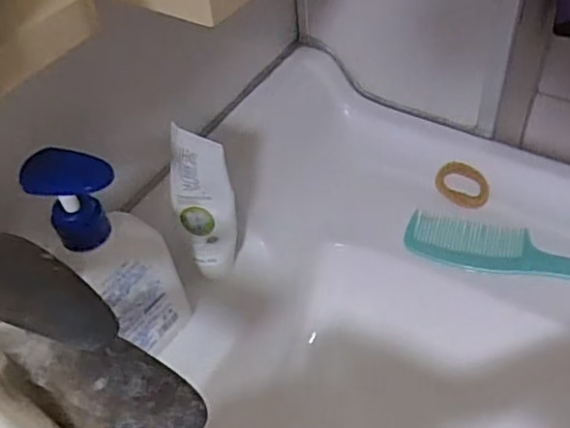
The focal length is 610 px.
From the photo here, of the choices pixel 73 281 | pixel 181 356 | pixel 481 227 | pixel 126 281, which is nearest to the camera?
pixel 73 281

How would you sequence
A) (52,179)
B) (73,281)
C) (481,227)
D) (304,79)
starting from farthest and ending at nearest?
1. (304,79)
2. (481,227)
3. (52,179)
4. (73,281)

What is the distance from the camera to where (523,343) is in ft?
1.71

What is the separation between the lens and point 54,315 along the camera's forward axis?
11.80 inches

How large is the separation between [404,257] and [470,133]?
158mm

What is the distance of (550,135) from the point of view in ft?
2.62

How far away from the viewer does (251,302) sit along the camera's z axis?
555 millimetres

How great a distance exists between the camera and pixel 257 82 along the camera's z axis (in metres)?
0.61

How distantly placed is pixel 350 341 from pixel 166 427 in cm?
27.4

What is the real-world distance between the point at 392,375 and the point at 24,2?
42.7 centimetres

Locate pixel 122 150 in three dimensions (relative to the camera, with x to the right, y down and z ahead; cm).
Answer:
(-12.9, -5.1, 49.6)

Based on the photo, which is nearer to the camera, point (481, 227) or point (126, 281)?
point (126, 281)

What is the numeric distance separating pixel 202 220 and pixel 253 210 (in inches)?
3.08

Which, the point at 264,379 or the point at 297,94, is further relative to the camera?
the point at 297,94

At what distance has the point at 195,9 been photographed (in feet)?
1.09

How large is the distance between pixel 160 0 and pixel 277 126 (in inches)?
10.53

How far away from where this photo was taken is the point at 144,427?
322 millimetres

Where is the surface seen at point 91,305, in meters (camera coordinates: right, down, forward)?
(-0.092, 0.044, 0.301)

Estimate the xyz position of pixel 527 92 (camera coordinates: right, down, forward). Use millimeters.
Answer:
(311, -156, 757)

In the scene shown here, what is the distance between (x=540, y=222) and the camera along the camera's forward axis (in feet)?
1.85

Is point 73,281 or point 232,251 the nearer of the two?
point 73,281

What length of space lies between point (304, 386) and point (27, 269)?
0.30 meters

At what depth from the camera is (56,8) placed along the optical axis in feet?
0.89
